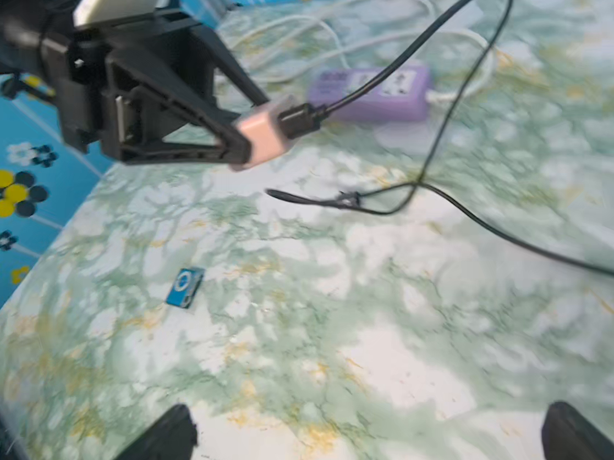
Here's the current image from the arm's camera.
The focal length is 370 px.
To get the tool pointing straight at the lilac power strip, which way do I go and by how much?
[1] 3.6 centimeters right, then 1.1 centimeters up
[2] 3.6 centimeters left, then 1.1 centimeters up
1
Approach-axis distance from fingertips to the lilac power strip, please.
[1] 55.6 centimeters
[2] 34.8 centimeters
2
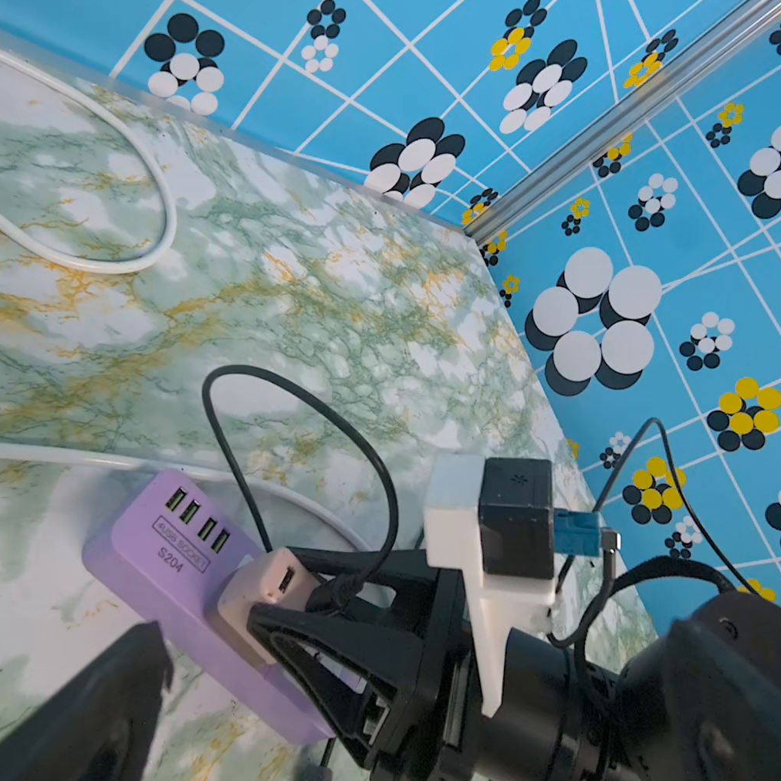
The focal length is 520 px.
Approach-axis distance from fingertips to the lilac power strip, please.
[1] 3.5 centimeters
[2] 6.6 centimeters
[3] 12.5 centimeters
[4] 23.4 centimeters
3
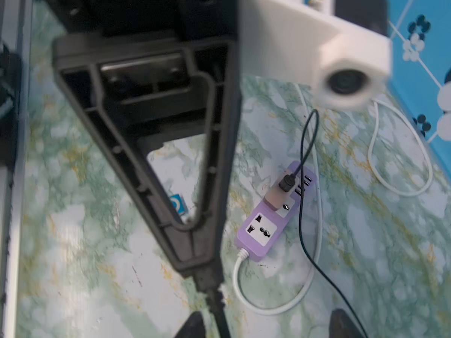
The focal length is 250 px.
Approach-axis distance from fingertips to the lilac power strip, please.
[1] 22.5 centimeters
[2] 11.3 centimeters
1
